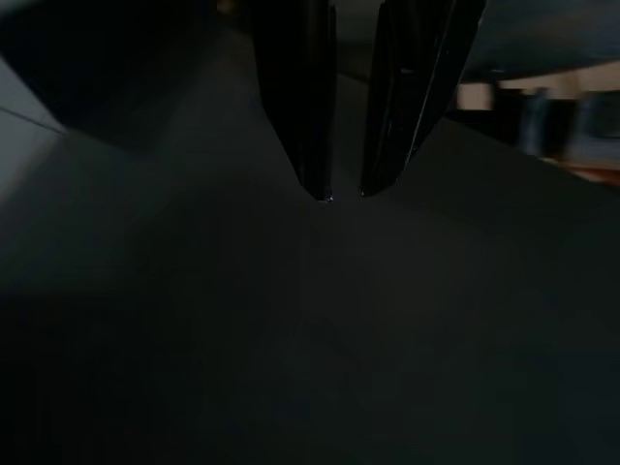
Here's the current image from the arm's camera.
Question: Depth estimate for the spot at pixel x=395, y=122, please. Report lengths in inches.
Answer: roughly 3.1 inches

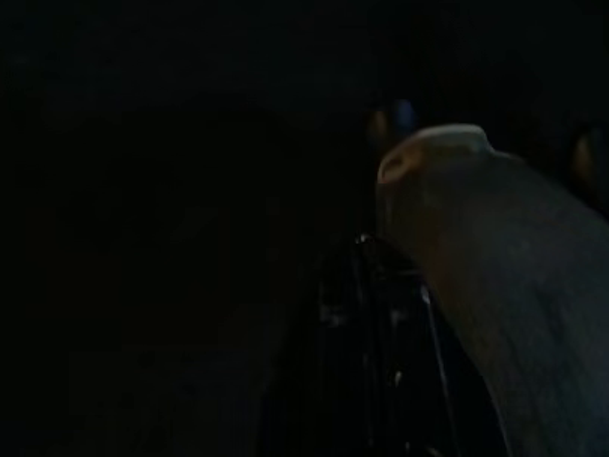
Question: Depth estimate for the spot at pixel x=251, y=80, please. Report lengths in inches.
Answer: roughly 23.9 inches

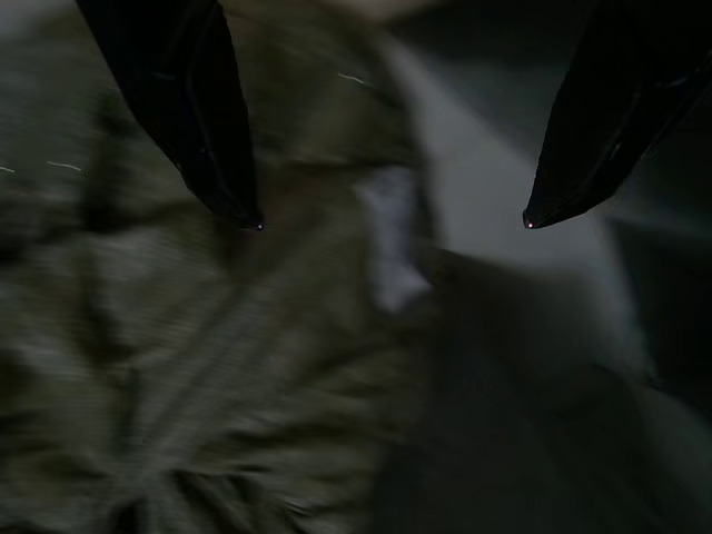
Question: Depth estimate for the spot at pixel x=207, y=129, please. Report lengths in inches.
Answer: roughly 3.1 inches

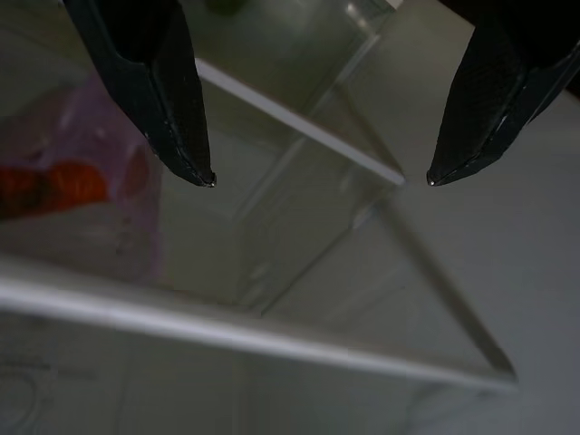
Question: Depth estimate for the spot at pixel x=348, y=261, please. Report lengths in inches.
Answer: roughly 13.5 inches

